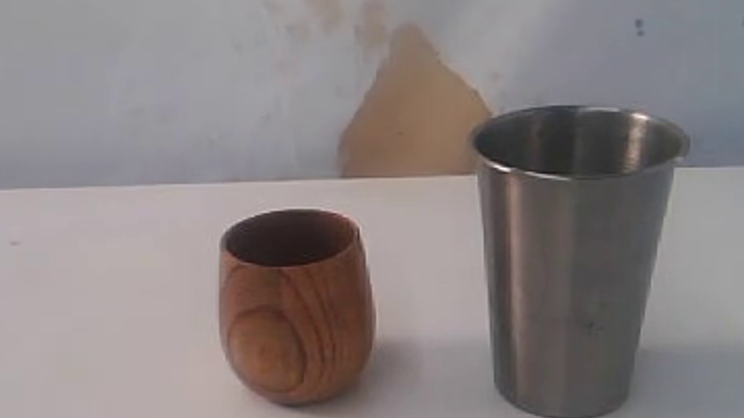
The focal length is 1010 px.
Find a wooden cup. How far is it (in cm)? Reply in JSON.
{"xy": [296, 307], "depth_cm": 44.3}
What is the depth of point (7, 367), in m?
0.540
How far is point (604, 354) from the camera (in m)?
0.437
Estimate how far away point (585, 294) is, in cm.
41.7
